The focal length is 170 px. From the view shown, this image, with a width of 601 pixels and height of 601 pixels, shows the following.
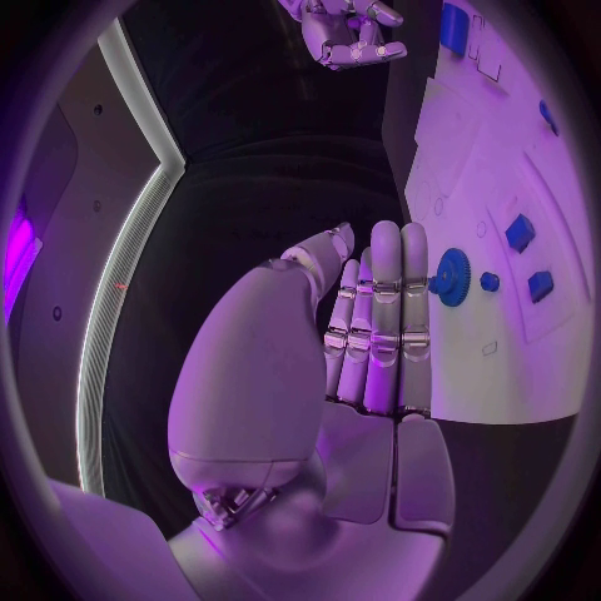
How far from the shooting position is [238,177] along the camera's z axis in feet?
2.927

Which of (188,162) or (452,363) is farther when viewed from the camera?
(188,162)

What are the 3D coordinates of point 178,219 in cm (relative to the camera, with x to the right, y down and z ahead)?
(-83.3, -43.4, 91.0)

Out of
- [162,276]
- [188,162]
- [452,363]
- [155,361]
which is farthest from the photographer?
[188,162]

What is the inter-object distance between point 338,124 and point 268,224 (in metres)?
0.692

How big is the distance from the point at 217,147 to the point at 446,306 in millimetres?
1605

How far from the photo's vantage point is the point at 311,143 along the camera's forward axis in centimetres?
86.0

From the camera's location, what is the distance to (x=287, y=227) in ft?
2.290

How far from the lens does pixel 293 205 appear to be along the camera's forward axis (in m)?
0.730

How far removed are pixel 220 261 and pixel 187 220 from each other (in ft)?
1.528

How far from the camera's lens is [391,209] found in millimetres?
647

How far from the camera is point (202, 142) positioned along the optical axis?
3.400ft

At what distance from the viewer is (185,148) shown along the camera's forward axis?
107.6 cm

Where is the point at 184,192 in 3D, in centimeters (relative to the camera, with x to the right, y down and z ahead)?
(-89.8, -66.0, 100.8)

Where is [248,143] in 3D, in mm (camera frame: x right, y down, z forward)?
(-402, -930, 1015)

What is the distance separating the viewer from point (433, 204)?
0.695 feet

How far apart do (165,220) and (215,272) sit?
0.754 m

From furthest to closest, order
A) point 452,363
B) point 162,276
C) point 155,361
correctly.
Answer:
1. point 162,276
2. point 155,361
3. point 452,363

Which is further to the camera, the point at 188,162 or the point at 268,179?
the point at 188,162

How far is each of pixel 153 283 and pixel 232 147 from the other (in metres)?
0.972

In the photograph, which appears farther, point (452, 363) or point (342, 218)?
point (342, 218)

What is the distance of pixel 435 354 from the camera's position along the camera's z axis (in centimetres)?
21.3

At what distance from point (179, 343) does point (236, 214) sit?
0.568 metres
